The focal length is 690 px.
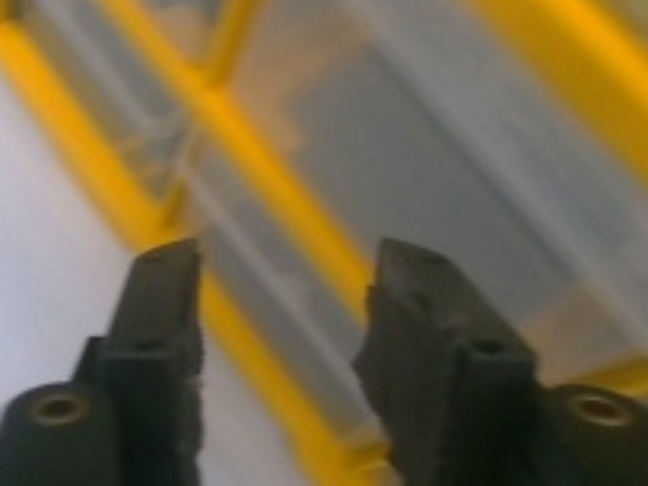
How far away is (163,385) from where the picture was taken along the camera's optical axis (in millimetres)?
74

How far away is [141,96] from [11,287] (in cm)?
11.3

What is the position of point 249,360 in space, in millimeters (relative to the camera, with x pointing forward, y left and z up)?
(272, 30, -47)

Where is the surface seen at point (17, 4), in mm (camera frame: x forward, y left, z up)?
(283, 132, 103)

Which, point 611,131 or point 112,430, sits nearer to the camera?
point 112,430

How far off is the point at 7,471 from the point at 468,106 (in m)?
0.098

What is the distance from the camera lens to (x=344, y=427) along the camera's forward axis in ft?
0.835

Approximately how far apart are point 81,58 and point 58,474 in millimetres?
235

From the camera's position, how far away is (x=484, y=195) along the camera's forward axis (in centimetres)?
14.8

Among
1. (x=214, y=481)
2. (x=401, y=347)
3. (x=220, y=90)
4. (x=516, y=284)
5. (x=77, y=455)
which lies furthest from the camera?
(x=214, y=481)

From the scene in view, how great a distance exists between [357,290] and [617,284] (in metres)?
0.078

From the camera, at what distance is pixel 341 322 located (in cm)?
20.3

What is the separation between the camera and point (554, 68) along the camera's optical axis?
0.117m

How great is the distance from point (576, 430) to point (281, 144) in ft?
0.438

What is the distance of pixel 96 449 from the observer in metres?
0.062

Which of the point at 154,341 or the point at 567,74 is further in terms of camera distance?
the point at 567,74

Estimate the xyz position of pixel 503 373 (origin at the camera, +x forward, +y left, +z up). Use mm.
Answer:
(80, -19, -14)

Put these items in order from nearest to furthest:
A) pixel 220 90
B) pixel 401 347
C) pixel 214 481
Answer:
pixel 401 347 < pixel 220 90 < pixel 214 481

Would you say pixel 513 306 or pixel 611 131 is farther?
pixel 513 306

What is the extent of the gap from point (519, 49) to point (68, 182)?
0.232m

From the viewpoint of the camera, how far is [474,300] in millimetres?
92

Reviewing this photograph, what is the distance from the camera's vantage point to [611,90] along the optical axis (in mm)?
112

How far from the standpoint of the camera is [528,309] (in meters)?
0.157
